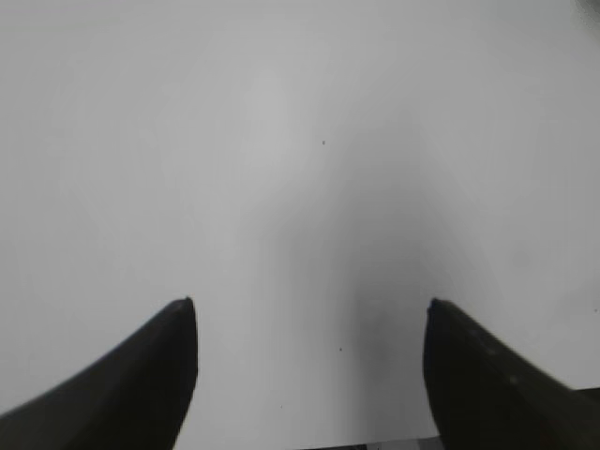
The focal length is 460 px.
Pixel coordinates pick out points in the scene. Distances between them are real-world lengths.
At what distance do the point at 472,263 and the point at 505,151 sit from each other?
7.2cm

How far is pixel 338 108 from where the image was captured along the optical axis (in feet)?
0.937

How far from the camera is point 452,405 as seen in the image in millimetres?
100

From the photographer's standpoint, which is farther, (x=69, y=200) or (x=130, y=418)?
(x=69, y=200)

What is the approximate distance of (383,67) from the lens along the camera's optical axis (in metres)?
0.280

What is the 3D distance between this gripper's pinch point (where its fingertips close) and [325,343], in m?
0.193

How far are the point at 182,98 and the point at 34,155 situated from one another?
0.344ft

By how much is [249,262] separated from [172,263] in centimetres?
5.2

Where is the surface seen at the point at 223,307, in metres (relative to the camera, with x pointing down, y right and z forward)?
(0.065, -0.051, 0.307)

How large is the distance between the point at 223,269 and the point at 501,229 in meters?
0.179

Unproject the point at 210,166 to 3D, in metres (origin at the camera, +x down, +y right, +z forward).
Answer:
(-0.028, -0.058, 0.300)

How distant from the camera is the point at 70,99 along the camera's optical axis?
301 millimetres

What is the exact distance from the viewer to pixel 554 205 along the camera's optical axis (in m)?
0.289

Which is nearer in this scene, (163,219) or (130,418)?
(130,418)

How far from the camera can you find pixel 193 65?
29.5 centimetres

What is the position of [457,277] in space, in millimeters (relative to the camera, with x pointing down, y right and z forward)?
(43, 99, 292)

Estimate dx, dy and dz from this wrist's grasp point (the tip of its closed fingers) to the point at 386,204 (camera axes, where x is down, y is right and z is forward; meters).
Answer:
(-0.035, 0.052, 0.167)

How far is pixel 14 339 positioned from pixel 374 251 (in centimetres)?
25.1

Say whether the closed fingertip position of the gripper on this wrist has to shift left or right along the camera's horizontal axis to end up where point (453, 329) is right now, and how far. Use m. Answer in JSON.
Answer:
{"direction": "right", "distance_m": 0.031}

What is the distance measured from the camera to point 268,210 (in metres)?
0.301

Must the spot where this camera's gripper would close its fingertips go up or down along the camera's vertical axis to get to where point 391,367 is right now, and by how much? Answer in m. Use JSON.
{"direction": "down", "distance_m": 0.071}

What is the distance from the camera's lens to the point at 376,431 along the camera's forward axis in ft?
1.011

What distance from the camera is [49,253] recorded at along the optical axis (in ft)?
1.019

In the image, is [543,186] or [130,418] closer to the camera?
[130,418]

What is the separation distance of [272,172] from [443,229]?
0.114m
